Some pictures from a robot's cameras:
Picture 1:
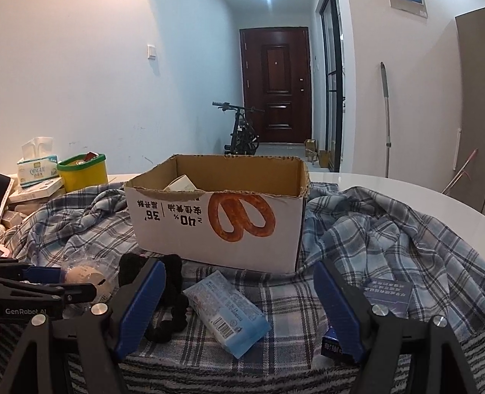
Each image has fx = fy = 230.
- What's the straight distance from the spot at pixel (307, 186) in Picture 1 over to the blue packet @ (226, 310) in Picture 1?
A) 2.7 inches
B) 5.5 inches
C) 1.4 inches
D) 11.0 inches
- B)
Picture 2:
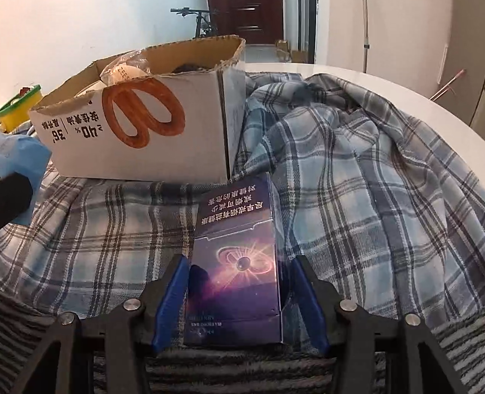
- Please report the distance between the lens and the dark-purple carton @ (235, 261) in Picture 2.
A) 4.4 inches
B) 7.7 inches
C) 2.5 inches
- A)
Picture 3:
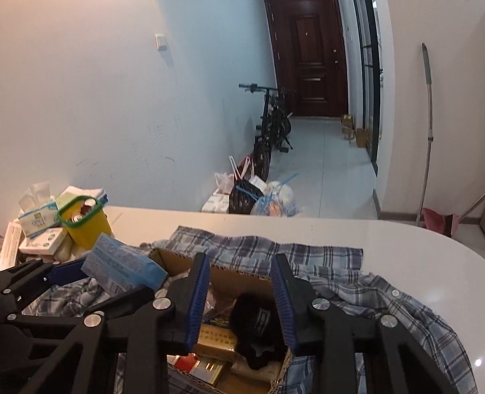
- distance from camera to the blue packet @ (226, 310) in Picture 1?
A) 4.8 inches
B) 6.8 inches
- B)
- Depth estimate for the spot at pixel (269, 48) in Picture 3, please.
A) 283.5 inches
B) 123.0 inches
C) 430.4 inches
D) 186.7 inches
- B)
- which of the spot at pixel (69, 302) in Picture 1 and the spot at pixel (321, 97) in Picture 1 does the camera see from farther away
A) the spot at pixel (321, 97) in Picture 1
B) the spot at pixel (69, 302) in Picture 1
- A)
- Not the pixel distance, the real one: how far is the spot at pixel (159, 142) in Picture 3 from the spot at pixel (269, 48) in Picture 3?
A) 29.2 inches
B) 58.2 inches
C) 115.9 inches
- C)
